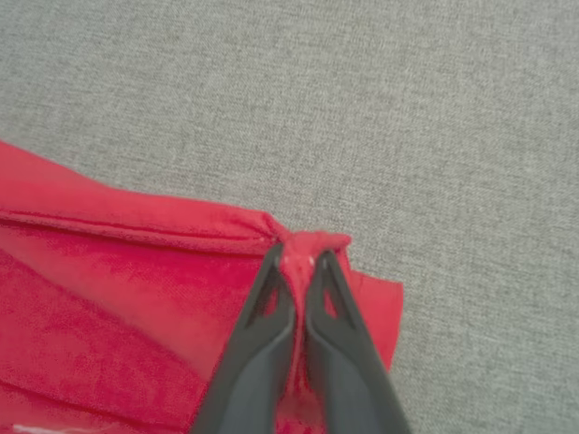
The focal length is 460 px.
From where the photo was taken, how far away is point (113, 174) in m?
0.17

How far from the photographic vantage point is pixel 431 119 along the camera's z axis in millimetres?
178

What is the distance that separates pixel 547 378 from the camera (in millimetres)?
143

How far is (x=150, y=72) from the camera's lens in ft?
0.62

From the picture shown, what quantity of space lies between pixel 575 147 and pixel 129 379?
17.8cm

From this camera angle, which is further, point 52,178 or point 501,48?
point 501,48

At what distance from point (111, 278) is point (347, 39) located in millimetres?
133

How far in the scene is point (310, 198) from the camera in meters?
0.17

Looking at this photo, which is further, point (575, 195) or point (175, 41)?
point (175, 41)

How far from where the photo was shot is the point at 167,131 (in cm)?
17.9

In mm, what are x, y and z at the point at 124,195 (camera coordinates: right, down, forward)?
(-57, -8, 159)

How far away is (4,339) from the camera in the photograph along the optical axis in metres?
0.15

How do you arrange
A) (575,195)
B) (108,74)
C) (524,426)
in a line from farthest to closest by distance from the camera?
(108,74)
(575,195)
(524,426)

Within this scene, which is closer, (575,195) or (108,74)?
(575,195)

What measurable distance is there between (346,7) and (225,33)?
54 mm

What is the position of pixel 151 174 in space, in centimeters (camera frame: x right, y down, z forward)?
(-5.2, -1.6, 17.2)

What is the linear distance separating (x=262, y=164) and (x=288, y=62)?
0.05m

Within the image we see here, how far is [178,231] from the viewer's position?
150 millimetres

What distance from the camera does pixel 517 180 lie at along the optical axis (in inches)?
6.59

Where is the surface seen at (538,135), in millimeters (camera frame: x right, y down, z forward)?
(94, -31, 175)

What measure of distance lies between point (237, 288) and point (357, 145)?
0.07m

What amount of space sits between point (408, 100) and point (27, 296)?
15.8 cm

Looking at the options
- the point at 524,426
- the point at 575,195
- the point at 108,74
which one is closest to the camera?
the point at 524,426
